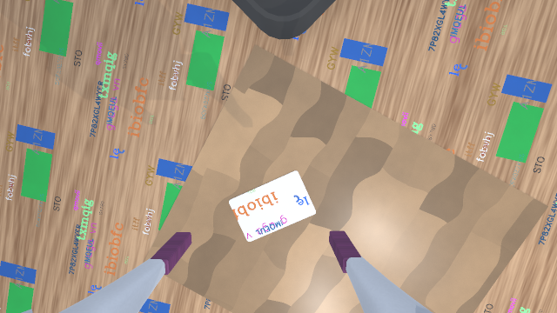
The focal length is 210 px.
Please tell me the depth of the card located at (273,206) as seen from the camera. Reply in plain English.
23.8 centimeters.
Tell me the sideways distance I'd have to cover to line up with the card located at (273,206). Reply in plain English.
That's 0.4 centimeters to the right.
